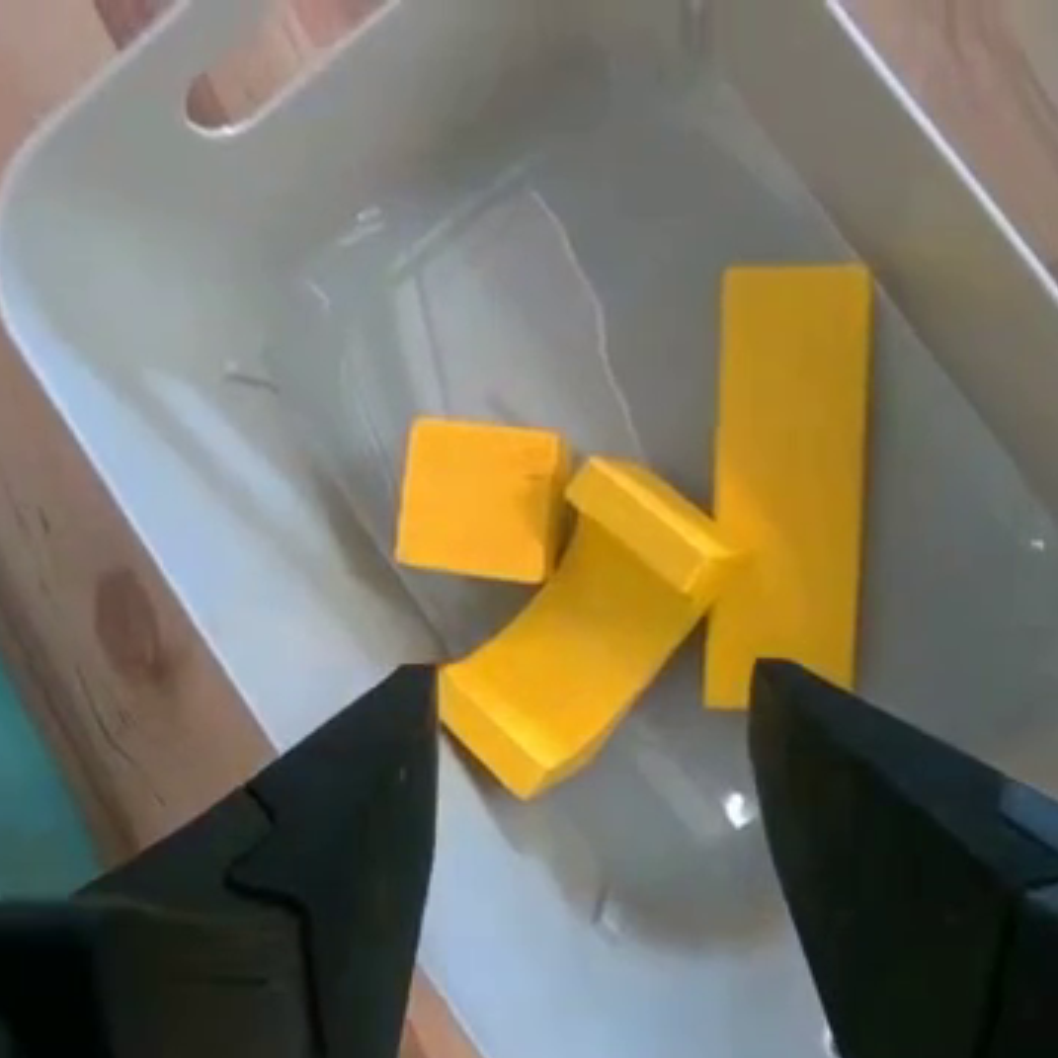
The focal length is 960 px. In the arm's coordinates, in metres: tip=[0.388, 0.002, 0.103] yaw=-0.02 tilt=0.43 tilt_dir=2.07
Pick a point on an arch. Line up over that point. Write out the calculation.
Arch: pixel (555, 689)
Spot straight below the gripper: (659, 635)
Gap right in the picture ≈ -0.020 m
Gap up in the picture ≈ -0.011 m
Picture right, in the arm's axes = (cos(yaw), sin(yaw)) = (cos(-0.02), sin(-0.02)) = (1.000, -0.020)
Picture up, in the arm's axes = (-sin(yaw), cos(yaw)) = (0.020, 1.000)
Move = gap right · picture right + gap up · picture up = -0.020 · (1.000, -0.020) + (-0.011) · (0.020, 1.000) = (-0.020, -0.011) m
Target = tip + move = (0.388, 0.002) + (-0.020, -0.011) = (0.368, -0.009) m
Length of the move = √((-0.020)² + (-0.011)²) = 0.023 m
Lined up before moving (within 0.02 m)? 0.023 ≥ 0.02, so no
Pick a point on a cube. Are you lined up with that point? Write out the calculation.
Cube: pixel (478, 496)
Spot straight below the gripper: (659, 635)
Gap right in the picture ≈ -0.035 m
Gap up in the picture ≈ 0.027 m
Picture right, in the arm's axes = (cos(yaw), sin(yaw)) = (cos(-0.02), sin(-0.02)) = (1.000, -0.020)
Picture up, in the arm's axes = (-sin(yaw), cos(yaw)) = (0.020, 1.000)
Move = gap right · picture right + gap up · picture up = -0.035 · (1.000, -0.020) + 0.027 · (0.020, 1.000) = (-0.034, 0.028) m
Target = tip + move = (0.388, 0.002) + (-0.034, 0.028) = (0.354, 0.030) m
Length of the move = √((-0.034)² + 0.028²) = 0.044 m
Lined up (within 0.02 m)? 0.044 ≥ 0.02, so no
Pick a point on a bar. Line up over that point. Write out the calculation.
Bar: pixel (792, 472)
Spot straight below the gripper: (659, 635)
Gap right in the picture ≈ 0.026 m
Gap up in the picture ≈ 0.033 m
Picture right, in the arm's axes = (cos(yaw), sin(yaw)) = (cos(-0.02), sin(-0.02)) = (1.000, -0.020)
Picture up, in the arm's axes = (-sin(yaw), cos(yaw)) = (0.020, 1.000)
Move = gap right · picture right + gap up · picture up = 0.026 · (1.000, -0.020) + 0.033 · (0.020, 1.000) = (0.027, 0.032) m
Target = tip + move = (0.388, 0.002) + (0.027, 0.032) = (0.415, 0.034) m
Length of the move = √(0.027² + 0.032²) = 0.042 m
Lined up before moving (within 0.02 m)? 0.042 ≥ 0.02, so no
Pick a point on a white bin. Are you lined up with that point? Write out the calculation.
White bin: pixel (140, 327)
Spot straight below the gripper: (659, 635)
Gap right in the picture ≈ -0.096 m
Gap up in the picture ≈ 0.060 m
Picture right, in the arm's axes = (cos(yaw), sin(yaw)) = (cos(-0.02), sin(-0.02)) = (1.000, -0.020)
Picture up, in the arm's axes = (-sin(yaw), cos(yaw)) = (0.020, 1.000)
Move = gap right · picture right + gap up · picture up = -0.096 · (1.000, -0.020) + 0.060 · (0.020, 1.000) = (-0.095, 0.062) m
Target = tip + move = (0.388, 0.002) + (-0.095, 0.062) = (0.293, 0.064) m
Length of the move = √((-0.095)² + 0.062²) = 0.113 m
Lined up (within 0.02 m)? 0.113 ≥ 0.02, so no
